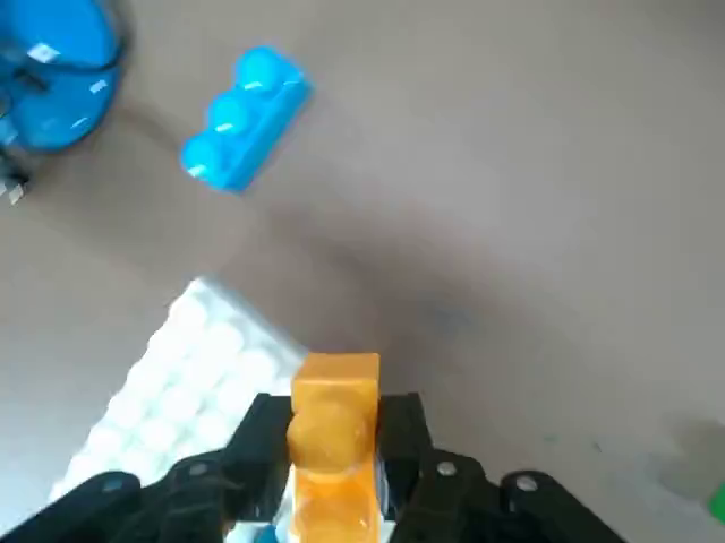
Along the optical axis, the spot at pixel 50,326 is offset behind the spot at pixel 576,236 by 0.056 m.
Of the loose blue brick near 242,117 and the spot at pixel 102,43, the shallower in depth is the loose blue brick near 242,117.
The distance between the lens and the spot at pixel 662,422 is 0.323 m.
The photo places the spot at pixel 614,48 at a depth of 0.292 m.
